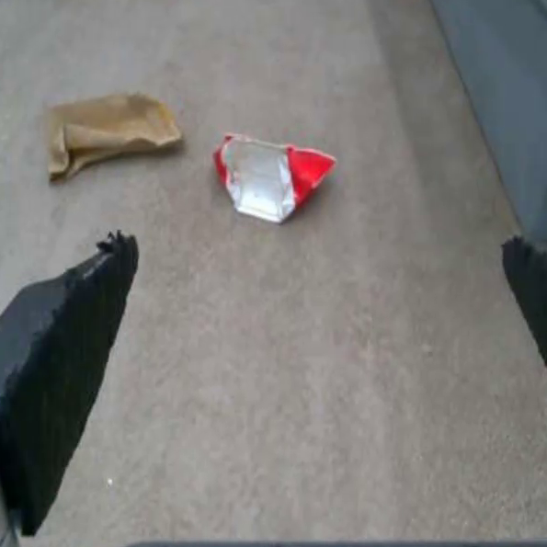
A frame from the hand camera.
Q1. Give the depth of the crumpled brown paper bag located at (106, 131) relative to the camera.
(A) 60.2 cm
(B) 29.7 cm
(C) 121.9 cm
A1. A

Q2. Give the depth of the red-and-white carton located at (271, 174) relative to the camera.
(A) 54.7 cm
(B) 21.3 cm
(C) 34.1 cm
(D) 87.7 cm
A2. A

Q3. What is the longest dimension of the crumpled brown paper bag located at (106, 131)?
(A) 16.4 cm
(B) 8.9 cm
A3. A

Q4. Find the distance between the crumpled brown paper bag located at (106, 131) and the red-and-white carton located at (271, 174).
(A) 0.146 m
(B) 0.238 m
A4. B

